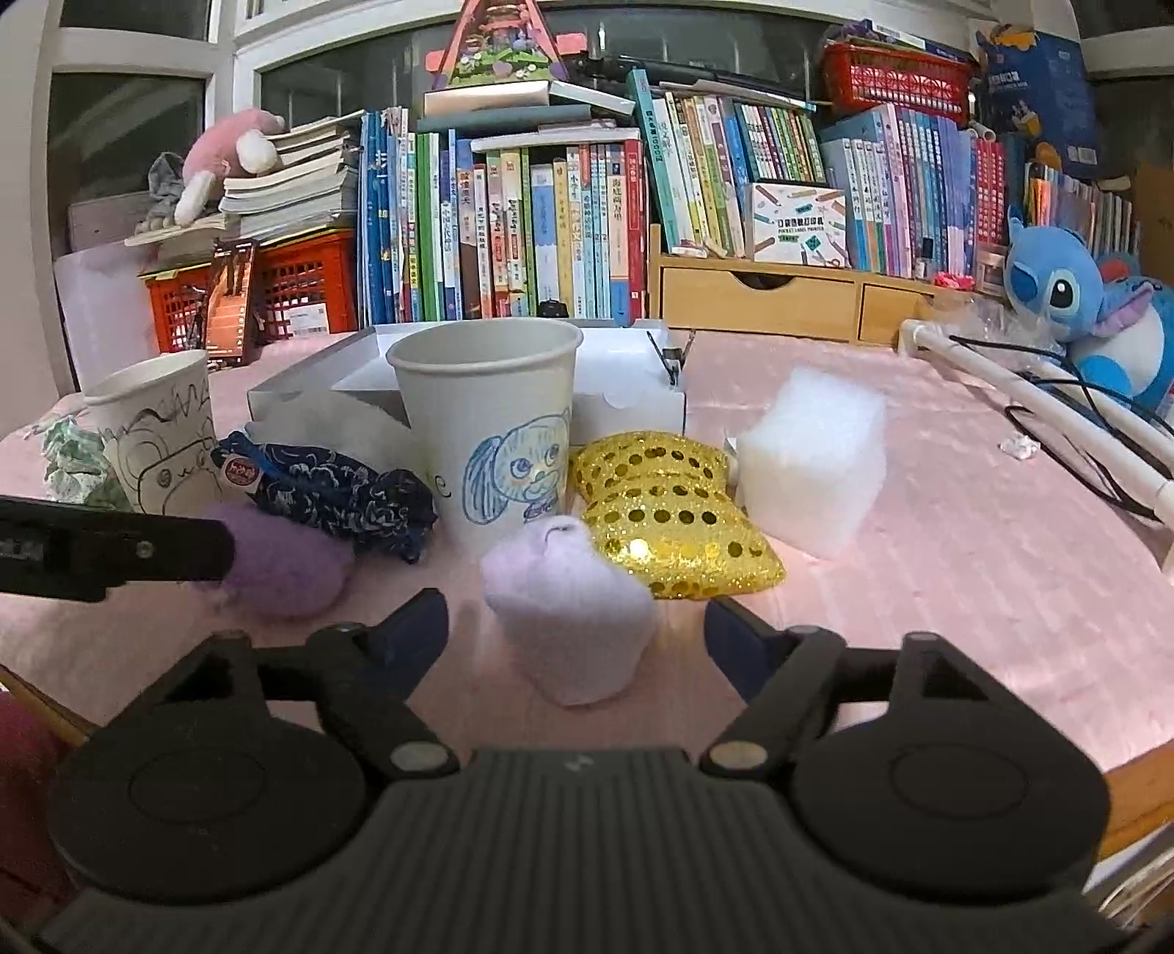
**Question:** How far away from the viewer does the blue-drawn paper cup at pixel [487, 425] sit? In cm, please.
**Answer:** 19.0 cm

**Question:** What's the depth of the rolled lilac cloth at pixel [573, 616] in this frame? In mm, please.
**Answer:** 146 mm

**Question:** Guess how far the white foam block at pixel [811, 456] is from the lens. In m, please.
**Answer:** 0.196 m

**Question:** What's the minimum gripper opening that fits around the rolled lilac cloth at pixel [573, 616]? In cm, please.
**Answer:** 6.0 cm

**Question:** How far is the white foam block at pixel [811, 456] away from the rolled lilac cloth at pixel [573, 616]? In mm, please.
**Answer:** 112 mm

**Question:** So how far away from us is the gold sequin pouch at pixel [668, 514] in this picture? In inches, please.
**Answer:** 8.0 in

